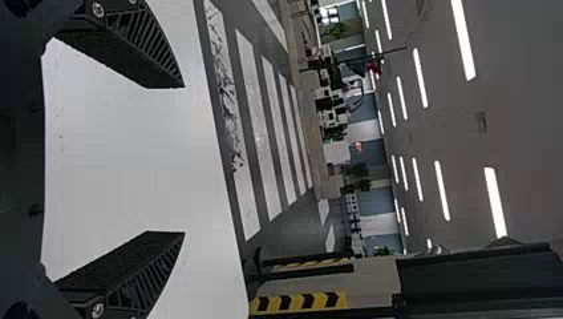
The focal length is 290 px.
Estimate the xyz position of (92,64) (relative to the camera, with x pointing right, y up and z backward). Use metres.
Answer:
(-0.260, 0.126, -0.383)

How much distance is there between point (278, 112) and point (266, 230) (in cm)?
210.9

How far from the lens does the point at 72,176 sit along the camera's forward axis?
328 millimetres

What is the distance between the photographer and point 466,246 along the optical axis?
5.125m

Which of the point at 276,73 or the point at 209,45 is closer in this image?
the point at 209,45

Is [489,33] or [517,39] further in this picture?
[489,33]

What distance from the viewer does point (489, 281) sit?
1376 mm

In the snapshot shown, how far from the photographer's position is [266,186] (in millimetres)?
3348

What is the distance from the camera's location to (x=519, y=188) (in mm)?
3069

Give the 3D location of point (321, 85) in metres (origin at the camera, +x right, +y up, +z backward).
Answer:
(1.147, 2.314, -9.206)

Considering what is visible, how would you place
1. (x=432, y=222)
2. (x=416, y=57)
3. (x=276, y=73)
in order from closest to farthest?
(x=276, y=73) < (x=416, y=57) < (x=432, y=222)

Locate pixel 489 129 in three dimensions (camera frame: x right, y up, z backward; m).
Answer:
(2.504, 0.354, -3.526)

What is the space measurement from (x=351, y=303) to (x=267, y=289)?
0.721 metres

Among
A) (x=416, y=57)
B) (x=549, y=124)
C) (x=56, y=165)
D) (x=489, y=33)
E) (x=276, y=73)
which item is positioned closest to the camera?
(x=56, y=165)

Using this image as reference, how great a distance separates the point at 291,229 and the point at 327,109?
5953 millimetres

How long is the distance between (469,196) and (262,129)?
349.2 centimetres

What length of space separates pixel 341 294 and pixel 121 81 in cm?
224.5

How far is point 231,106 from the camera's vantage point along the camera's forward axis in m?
2.792

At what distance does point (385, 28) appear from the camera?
8.700m

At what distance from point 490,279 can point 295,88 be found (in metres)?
5.727

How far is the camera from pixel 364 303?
2205 millimetres

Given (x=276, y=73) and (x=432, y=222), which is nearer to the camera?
(x=276, y=73)

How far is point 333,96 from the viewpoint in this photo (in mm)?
9735
